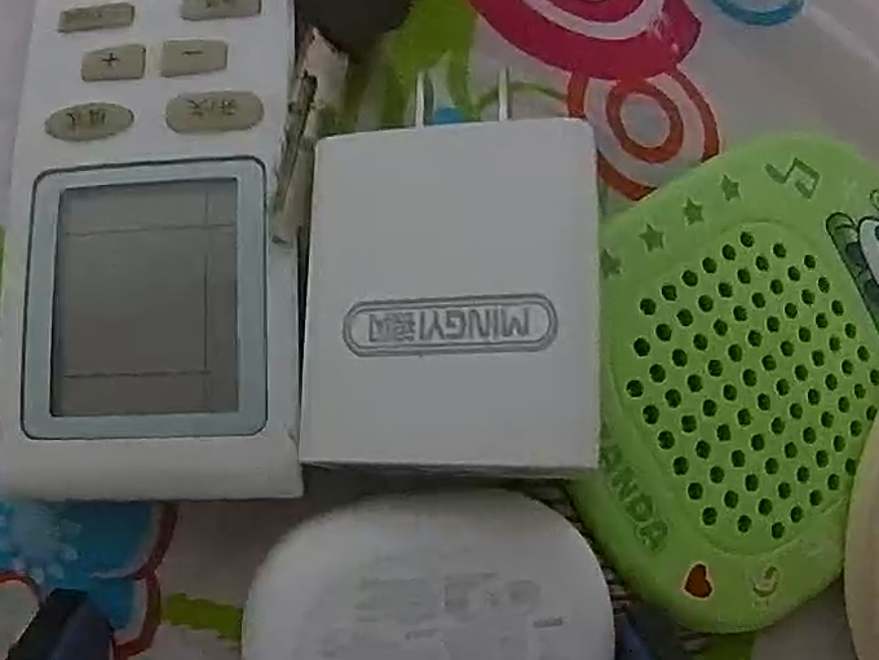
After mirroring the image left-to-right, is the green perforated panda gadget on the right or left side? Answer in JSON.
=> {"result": "left"}
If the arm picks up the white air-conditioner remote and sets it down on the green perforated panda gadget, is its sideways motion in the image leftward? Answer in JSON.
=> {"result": "no"}
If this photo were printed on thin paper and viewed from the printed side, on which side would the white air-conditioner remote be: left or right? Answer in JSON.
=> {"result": "left"}
